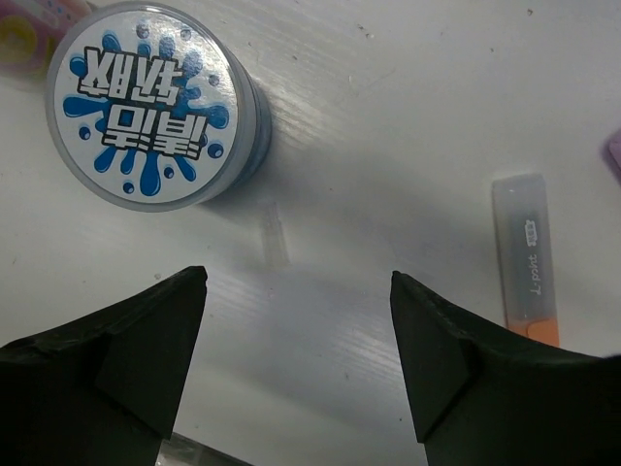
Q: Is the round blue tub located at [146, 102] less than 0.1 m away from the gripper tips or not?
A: yes
